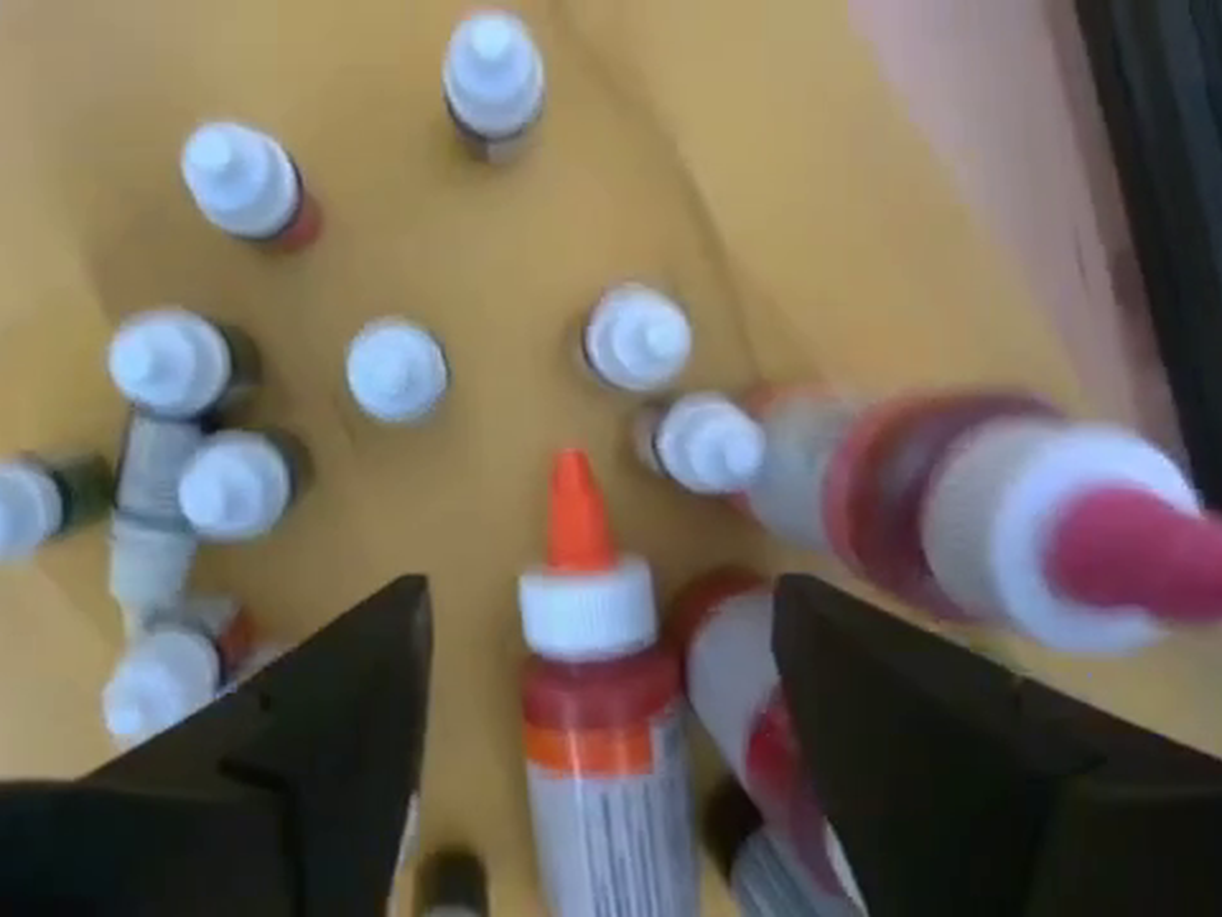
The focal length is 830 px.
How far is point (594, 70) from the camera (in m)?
0.177
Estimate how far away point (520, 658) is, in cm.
19.2
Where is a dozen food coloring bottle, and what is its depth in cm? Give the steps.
Position in the image: (395, 365)
Edge pixels: (398, 319), (398, 421)
Apparent span = 421 − 319 = 102 px
Actual span ≈ 1.7 cm
Distance = focal length × actual span ÷ apparent span = 830 × 1.7 ÷ 102 = 13.8 cm
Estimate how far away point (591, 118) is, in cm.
17.8
